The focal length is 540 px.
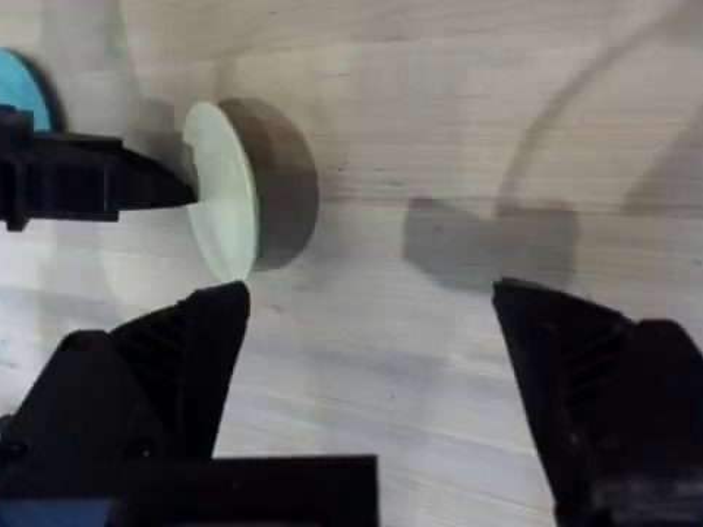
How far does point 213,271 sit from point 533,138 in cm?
22.3

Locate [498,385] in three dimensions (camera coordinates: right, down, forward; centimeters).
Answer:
(8.6, 7.2, 31.3)

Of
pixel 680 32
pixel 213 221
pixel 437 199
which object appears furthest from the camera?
pixel 213 221

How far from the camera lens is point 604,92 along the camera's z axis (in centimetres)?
24.8

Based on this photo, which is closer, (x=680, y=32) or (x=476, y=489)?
(x=680, y=32)

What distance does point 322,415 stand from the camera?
0.382 meters

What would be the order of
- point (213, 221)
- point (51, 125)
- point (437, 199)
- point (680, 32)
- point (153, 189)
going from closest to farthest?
point (680, 32)
point (437, 199)
point (153, 189)
point (213, 221)
point (51, 125)

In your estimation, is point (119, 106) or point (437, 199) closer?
point (437, 199)

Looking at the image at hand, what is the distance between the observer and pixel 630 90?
0.242 meters

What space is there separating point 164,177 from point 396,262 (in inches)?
6.34

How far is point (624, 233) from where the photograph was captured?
0.850 feet

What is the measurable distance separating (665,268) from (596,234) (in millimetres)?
35

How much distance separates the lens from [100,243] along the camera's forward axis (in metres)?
0.444

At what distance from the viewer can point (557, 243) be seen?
275mm

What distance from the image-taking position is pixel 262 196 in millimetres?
355

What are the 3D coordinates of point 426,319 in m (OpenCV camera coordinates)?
(0.046, 0.034, 0.323)

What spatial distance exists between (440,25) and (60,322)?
16.73 inches

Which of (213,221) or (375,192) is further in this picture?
(213,221)

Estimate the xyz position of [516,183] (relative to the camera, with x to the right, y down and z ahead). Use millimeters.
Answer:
(86, -42, 277)

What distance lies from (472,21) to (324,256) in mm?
162

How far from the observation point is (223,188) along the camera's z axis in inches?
13.26

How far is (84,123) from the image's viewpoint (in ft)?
1.362

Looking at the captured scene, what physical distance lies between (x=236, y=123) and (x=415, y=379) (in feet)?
0.660
